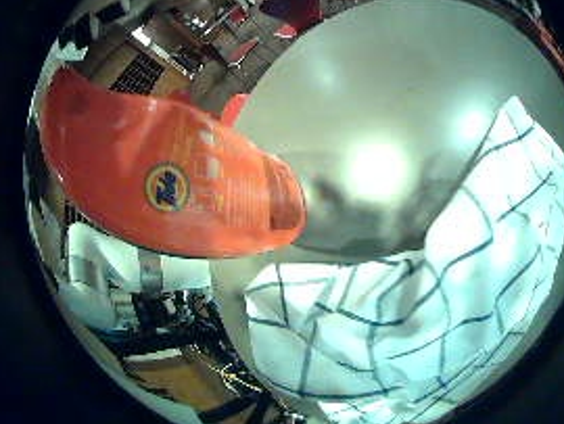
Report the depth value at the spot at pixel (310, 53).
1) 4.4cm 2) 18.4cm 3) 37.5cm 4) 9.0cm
2
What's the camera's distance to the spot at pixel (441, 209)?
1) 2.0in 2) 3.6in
2
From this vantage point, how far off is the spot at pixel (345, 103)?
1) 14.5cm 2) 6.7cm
1
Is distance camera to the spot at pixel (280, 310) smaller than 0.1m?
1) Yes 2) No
2
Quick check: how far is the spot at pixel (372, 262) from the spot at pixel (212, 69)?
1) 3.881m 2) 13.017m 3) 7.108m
1
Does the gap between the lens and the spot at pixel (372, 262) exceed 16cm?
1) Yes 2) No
2
